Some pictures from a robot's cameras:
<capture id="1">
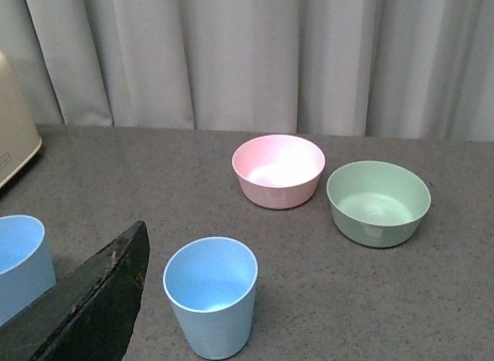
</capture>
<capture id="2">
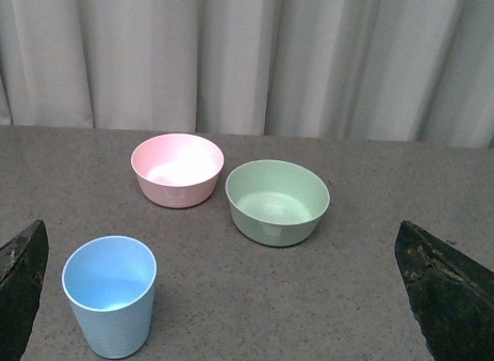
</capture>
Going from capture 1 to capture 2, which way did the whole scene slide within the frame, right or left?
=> Left.
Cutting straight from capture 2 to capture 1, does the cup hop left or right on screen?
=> Right.
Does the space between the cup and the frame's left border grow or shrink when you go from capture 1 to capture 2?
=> Shrink.
